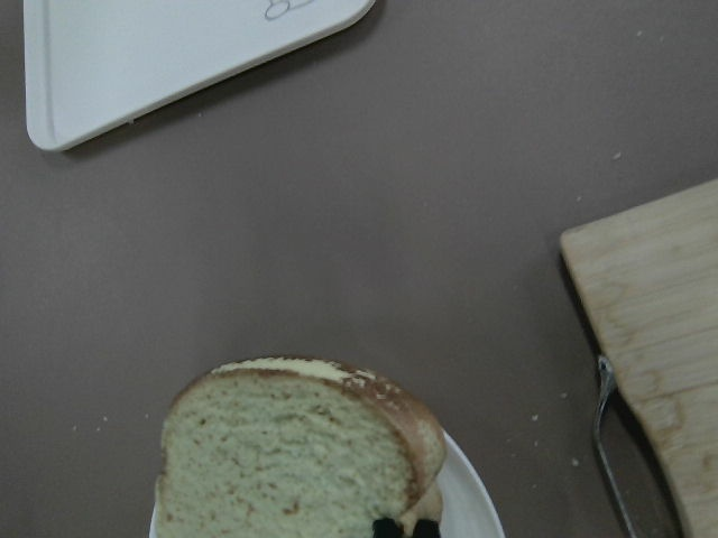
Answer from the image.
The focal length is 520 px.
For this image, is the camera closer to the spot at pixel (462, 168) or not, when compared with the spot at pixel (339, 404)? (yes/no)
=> no
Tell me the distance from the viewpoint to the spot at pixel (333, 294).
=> 31.4cm
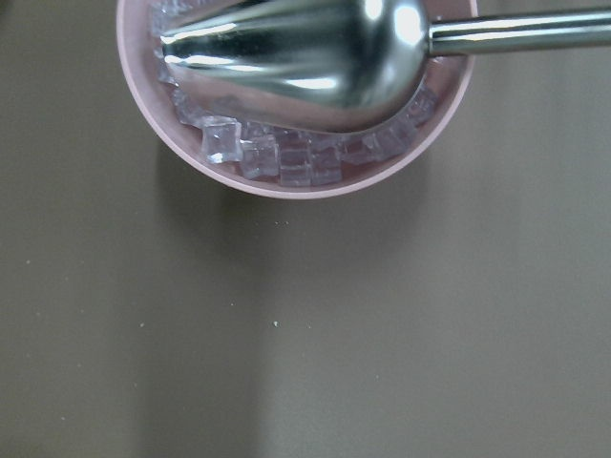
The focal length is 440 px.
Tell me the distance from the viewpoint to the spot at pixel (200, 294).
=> 32.8cm
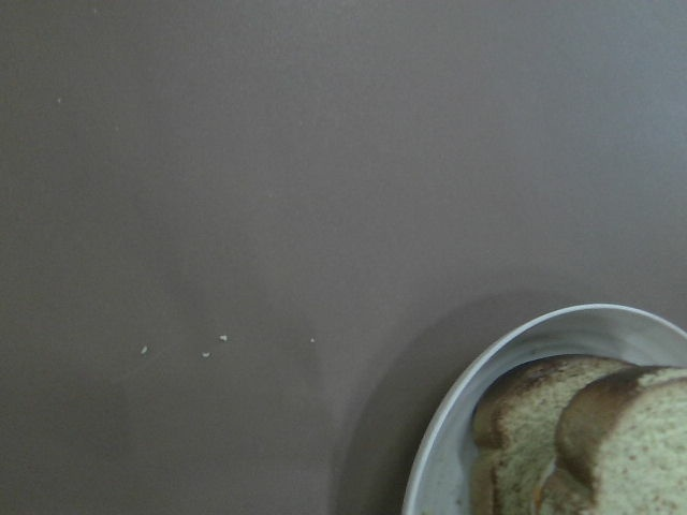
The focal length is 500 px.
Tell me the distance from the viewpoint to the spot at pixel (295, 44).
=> 19.1cm
